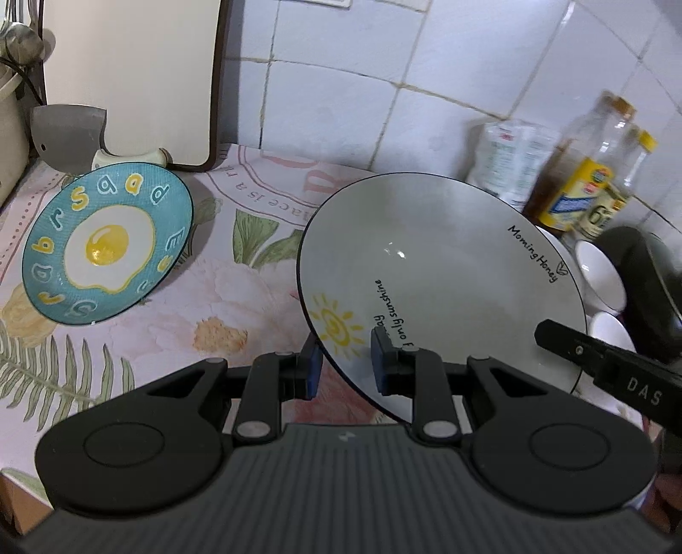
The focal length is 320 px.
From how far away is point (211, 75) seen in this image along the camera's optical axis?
26.4cm

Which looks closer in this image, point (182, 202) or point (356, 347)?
point (356, 347)

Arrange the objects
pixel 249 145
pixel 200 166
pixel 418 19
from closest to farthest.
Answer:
pixel 418 19 → pixel 200 166 → pixel 249 145

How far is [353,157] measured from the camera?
408 mm

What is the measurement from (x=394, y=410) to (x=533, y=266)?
0.161 m

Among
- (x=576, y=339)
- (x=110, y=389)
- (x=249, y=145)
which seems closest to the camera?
(x=576, y=339)

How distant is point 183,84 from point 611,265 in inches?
24.33

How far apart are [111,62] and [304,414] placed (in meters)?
0.411

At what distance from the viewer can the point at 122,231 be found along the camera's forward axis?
267mm

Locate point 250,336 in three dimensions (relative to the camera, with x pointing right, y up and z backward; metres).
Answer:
(-0.077, -0.061, -0.250)

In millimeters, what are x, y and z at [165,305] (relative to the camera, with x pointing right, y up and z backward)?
(-156, -38, -244)

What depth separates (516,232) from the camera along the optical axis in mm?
227

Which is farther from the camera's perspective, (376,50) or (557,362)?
(376,50)

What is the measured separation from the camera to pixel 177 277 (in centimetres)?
26.3

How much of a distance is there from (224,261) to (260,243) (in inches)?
1.57

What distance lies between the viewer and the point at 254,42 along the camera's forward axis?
279 mm

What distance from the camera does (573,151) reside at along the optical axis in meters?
0.342

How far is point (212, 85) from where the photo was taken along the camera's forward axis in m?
0.274

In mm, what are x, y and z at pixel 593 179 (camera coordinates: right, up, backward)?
(345, 114, -328)

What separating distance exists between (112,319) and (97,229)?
11.0cm

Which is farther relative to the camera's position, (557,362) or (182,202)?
(182,202)

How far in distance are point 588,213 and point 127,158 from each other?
66.7cm

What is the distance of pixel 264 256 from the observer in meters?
0.298
